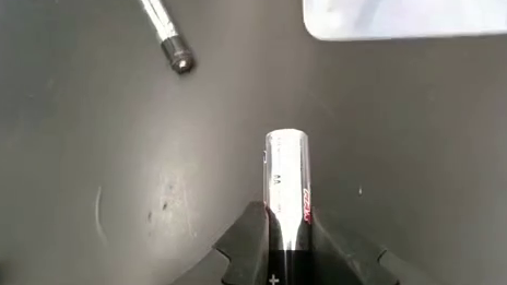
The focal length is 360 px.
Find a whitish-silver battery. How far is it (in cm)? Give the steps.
Position in the image: (286, 169)
Edge pixels: (269, 215), (312, 214)
Apparent size = √((312 - 269)² + (215 - 214)²) = 43 px
Real size ≈ 1.1 cm
Distance = focal length × real size / apparent size = 360 × 1.1 / 43 = 9.2 cm
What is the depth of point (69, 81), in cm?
15.9
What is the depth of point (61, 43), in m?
0.163
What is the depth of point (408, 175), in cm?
14.5
